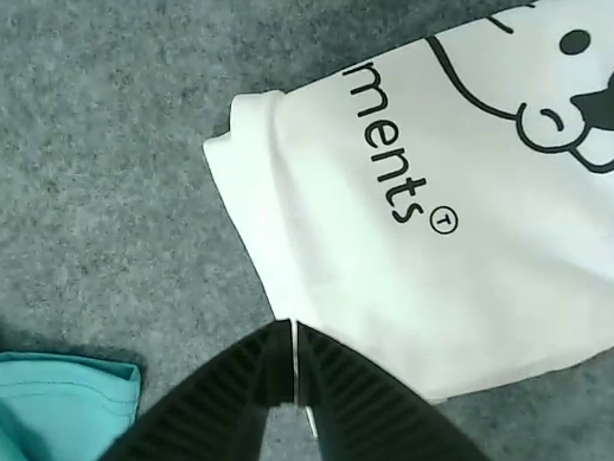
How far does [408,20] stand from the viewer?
190 mm

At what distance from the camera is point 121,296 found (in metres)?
0.225

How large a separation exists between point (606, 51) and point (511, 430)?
16.0 centimetres

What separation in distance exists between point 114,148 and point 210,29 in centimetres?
5.8

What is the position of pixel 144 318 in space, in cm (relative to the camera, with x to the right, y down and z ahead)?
(-6.8, 3.7, 22.7)

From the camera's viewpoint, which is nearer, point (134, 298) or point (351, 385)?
point (351, 385)

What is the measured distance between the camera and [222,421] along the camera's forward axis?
98 millimetres

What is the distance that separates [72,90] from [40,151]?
1.07 inches

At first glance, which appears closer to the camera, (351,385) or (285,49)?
(351,385)

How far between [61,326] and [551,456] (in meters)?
0.225

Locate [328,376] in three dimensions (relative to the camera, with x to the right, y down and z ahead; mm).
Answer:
(5, 31, 114)

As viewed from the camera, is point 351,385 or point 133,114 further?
point 133,114

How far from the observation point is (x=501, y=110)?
7.41 inches

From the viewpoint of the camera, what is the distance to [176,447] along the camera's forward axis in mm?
91

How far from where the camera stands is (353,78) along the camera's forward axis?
0.188 m

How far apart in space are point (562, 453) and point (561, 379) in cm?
4.0

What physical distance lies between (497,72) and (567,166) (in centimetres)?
4.1

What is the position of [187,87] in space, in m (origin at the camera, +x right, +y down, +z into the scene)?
(-0.043, -0.052, 0.199)

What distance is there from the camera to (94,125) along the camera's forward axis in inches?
8.05

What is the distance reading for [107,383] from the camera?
226 millimetres

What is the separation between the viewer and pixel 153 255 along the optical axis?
0.220 meters
